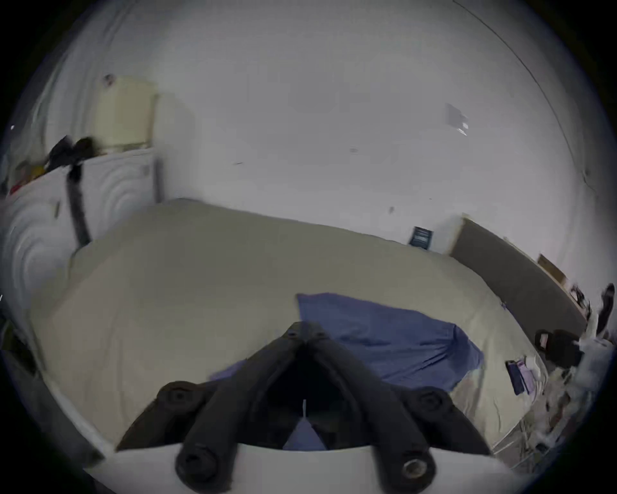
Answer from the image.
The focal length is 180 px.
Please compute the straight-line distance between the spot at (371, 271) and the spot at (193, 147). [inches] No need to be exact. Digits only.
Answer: 49
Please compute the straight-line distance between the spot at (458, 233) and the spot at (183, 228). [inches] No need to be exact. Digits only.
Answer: 66
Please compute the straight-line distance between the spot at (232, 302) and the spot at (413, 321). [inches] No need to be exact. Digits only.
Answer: 19
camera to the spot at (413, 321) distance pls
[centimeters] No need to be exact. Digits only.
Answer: 43
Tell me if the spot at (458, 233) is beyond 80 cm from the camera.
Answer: Yes
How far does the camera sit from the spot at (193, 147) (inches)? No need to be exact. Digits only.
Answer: 35
